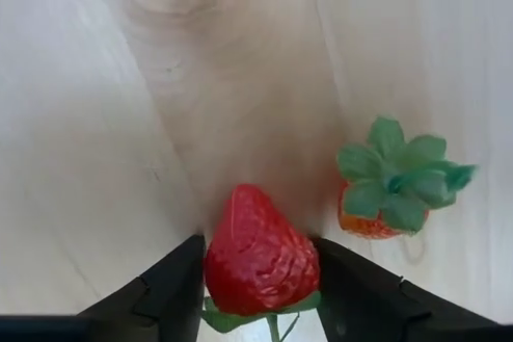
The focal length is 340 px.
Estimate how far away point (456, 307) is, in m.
0.061
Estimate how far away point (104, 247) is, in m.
0.106
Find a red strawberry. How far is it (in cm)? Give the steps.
Pixel: (259, 255)
Opposite edges: (217, 226), (293, 304)
Apparent span = sqrt((293 - 217)^2 + (304 - 226)^2) = 109 px
True span ≈ 2.8 cm
Depth = focal length * true span / apparent span = 340 * 2.8 / 109 = 8.7 cm
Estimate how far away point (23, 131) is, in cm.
9.0
